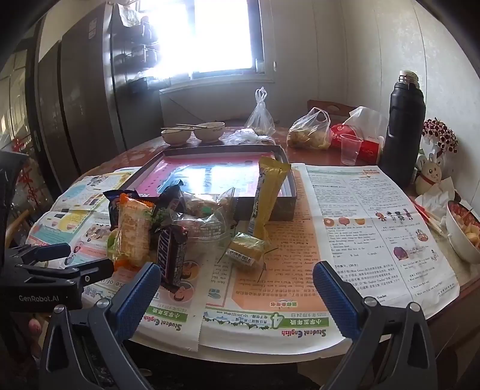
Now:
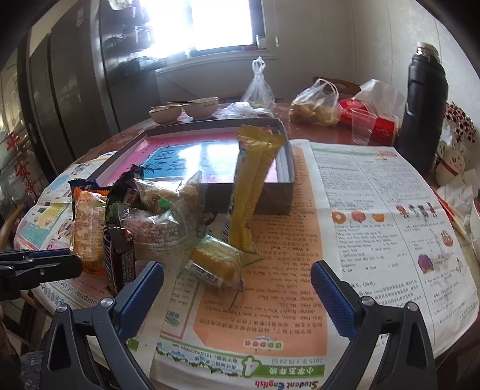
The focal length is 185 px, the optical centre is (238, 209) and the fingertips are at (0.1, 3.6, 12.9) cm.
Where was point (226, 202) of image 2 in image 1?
[249, 210]
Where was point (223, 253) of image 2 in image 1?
[252, 242]
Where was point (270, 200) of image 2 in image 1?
[279, 210]
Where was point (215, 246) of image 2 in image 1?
[246, 239]
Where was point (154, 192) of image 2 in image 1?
[199, 201]
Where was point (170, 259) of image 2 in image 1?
[212, 250]
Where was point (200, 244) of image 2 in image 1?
[235, 238]
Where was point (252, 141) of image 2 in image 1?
[269, 168]
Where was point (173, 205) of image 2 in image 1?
[216, 210]
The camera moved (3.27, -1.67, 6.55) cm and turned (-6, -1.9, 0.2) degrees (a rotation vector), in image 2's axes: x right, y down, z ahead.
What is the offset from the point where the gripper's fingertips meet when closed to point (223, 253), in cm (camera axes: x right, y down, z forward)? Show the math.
Match in image 1: (252, 242)
Lens distortion: small
Corrected for the turn = (252, 242) rotated by (6, 1.9, -0.2) degrees = (258, 222)
Disparity in x = 258 - 223 = 35 px
Pixels from centre = 258 - 238 = 20 px
Depth = (focal length · move right - pixels from centre · move ahead) / disparity = (185 · 3.27 - 20 · 6.55) / 35 = (604.95 - 131) / 35 = 473.95 / 35 = 13.5 cm
Right of the camera = (x - centre x) · depth / focal length = (223 - 238) · 13.5 / 185 = -1.1 cm
Down from the camera = (y - centre y) · depth / focal length = (253 - 209) · 13.5 / 185 = 3.2 cm
From the fingertips = (right, down, depth) - fingertips = (-1.1, 3.2, 13.5) - (0.1, 3.6, 12.9) = (-1.2, -0.4, 0.6) cm
Would the fingertips close on that exact spot? maybe
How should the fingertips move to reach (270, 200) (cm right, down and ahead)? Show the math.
Match in image 1: (279, 210)
Lens distortion: small
Corrected for the turn = (279, 210) rotated by (6, 1.9, -0.2) degrees = (286, 190)
Disparity in x = 286 - 270 = 16 px
Pixels from centre = 286 - 238 = 48 px
Depth = (focal length · move right - pixels from centre · move ahead) / disparity = (185 · 3.27 - 48 · 6.55) / 16 = (604.95 - 314.4) / 16 = 290.55 / 16 = 18.2 cm
Right of the camera ≈ 3.3 cm
Down from the camera ≈ -1.0 cm
From the fingertips = (right, down, depth) - fingertips = (3.3, -1.0, 18.2) - (0.1, 3.6, 12.9) = (3.2, -4.6, 5.3) cm
Would the fingertips close on that exact spot? no
